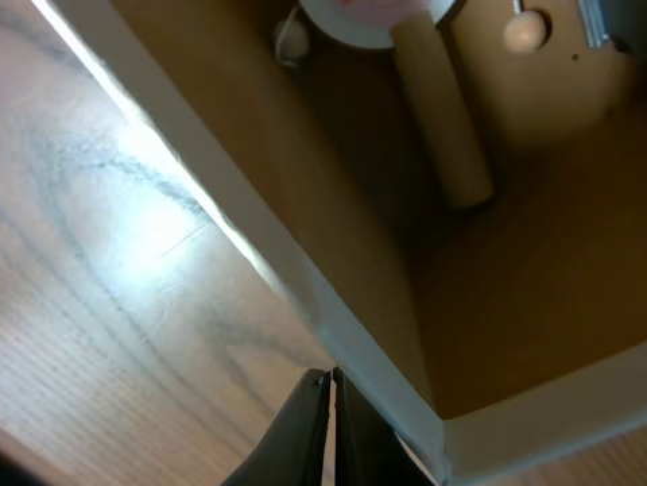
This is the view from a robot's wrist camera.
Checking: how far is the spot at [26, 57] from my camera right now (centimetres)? 15.2
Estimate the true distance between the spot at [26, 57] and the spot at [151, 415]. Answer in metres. 0.164
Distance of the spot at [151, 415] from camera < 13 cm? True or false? false
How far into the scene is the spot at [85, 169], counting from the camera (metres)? 0.167
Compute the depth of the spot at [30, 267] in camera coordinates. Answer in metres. 0.187
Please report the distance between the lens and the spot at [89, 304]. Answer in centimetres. 19.2
